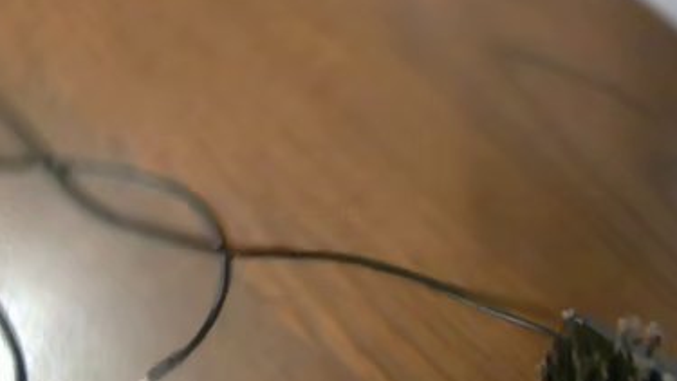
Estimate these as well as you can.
Q: What's the camera's distance to the spot at pixel (551, 138) in inches?
A: ~17.6 inches
Q: What's the camera's distance to the spot at pixel (454, 248) in inches?
A: ~16.9 inches
Q: What's the camera's distance to the spot at pixel (322, 219) in inches?
A: ~16.4 inches
Q: What's the camera's distance to the spot at pixel (491, 275) in inches?
A: ~16.9 inches
Q: What's the camera's distance to the spot at pixel (336, 136) in inches?
A: ~16.7 inches
Q: What's the camera's distance to the spot at pixel (546, 15) in inches?
A: ~18.0 inches
Q: Distance from the spot at pixel (318, 4) to the spot at pixel (551, 138) in inches?
A: ~7.6 inches
Q: Depth to the spot at pixel (318, 4), please. In inches, please.
A: ~17.0 inches
